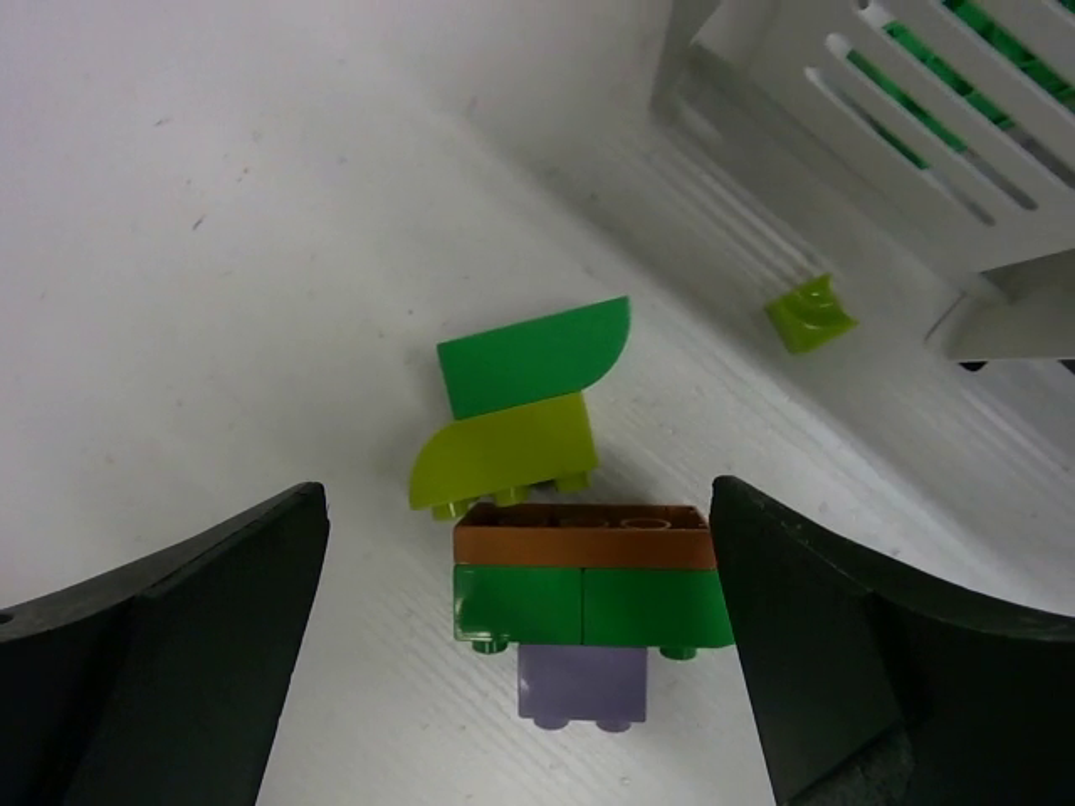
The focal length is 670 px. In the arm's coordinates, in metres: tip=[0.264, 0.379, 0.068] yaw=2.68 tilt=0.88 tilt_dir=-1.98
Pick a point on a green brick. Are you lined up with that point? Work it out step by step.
Green brick: at (632, 605)
Where the gripper would land if lowered vertically: (522, 488)
Gap right in the image ≈ 0.025 m
Gap up in the image ≈ -0.029 m
Image right, in the arm's axes = (cos(yaw), sin(yaw)) = (cos(2.68), sin(2.68)) = (-0.895, 0.445)
Image up, in the arm's axes = (-sin(yaw), cos(yaw)) = (-0.445, -0.895)
Move = gap right × image right + gap up × image up = 0.025 × (-0.895, 0.445) + (-0.029) × (-0.445, -0.895) = (-0.009, 0.037) m
Target = tip + move = (0.264, 0.379) + (-0.009, 0.037) = (0.255, 0.416) m
Distance to move = √((-0.009)² + 0.037²) = 0.038 m
Lined up (within 0.02 m)? 0.038 ≥ 0.02, so no
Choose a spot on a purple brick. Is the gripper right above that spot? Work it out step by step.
Purple brick: at (595, 684)
Where the gripper would land if lowered vertically: (522, 488)
Gap right in the image ≈ 0.016 m
Gap up in the image ≈ -0.048 m
Image right, in the arm's axes = (cos(yaw), sin(yaw)) = (cos(2.68), sin(2.68)) = (-0.895, 0.445)
Image up, in the arm's axes = (-sin(yaw), cos(yaw)) = (-0.445, -0.895)
Move = gap right × image right + gap up × image up = 0.016 × (-0.895, 0.445) + (-0.048) × (-0.445, -0.895) = (0.007, 0.050) m
Target = tip + move = (0.264, 0.379) + (0.007, 0.050) = (0.271, 0.429) m
Distance to move = √(0.007² + 0.050²) = 0.050 m
Lined up (within 0.02 m)? 0.050 ≥ 0.02, so no
